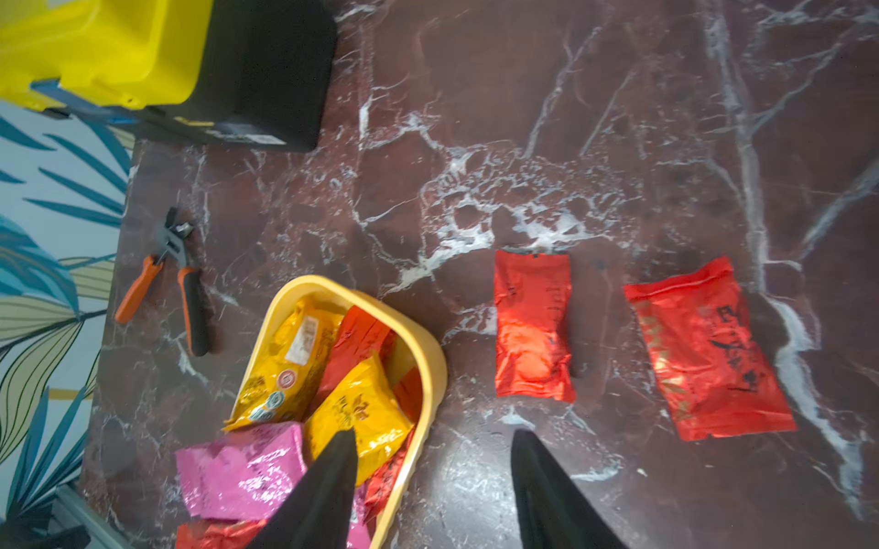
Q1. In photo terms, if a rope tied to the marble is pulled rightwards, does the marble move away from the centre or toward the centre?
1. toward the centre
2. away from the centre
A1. 2

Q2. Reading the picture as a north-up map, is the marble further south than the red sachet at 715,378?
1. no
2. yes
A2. 1

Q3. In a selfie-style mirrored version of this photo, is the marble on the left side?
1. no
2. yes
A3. 2

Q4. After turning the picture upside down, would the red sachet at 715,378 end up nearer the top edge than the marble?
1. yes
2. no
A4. 1

